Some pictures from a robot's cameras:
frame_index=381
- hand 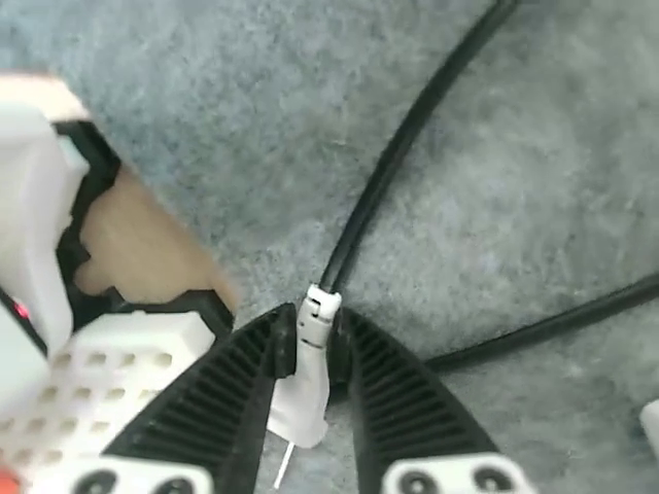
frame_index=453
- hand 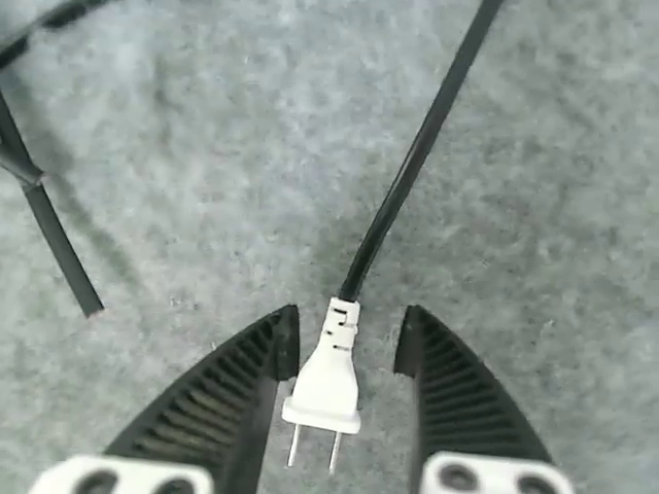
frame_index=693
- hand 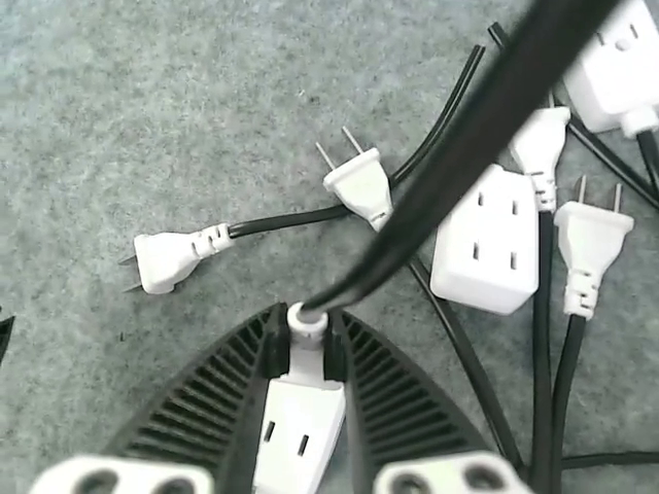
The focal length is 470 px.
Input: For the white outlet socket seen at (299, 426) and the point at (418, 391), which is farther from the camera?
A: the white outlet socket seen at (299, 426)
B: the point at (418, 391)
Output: A
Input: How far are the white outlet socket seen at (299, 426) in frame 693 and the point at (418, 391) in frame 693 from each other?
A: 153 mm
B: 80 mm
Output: B
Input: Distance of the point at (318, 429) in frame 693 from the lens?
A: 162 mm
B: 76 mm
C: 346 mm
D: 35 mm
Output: A
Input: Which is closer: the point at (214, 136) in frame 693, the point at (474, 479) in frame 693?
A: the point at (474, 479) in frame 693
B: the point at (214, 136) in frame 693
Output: A
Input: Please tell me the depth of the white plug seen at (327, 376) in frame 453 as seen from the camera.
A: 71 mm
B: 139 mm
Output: B
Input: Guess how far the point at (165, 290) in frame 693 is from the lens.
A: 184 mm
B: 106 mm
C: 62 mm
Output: A
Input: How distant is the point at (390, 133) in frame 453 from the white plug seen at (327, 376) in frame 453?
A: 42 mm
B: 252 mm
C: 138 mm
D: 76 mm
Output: D
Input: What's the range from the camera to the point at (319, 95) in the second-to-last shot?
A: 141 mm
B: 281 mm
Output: A
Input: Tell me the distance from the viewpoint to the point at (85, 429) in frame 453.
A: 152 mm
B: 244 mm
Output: A
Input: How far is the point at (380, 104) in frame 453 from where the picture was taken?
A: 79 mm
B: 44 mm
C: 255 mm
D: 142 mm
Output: D
